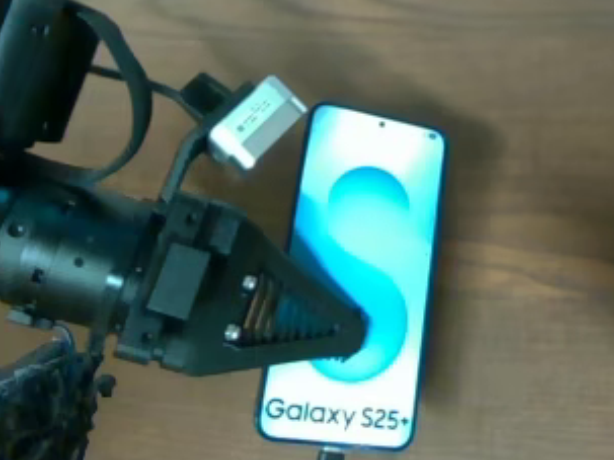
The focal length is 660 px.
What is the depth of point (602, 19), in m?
0.476
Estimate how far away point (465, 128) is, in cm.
45.1
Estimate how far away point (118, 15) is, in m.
0.581
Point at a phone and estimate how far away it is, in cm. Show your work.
Pixel: (337, 402)
Edges: (331, 445), (386, 117)
Apparent size = sqrt((386 - 331)**2 + (445 - 117)**2) = 333 px
Actual size ~ 15.7 cm
Depth = focal length * actual size / apparent size = 660 * 15.7 / 333 = 31.1 cm
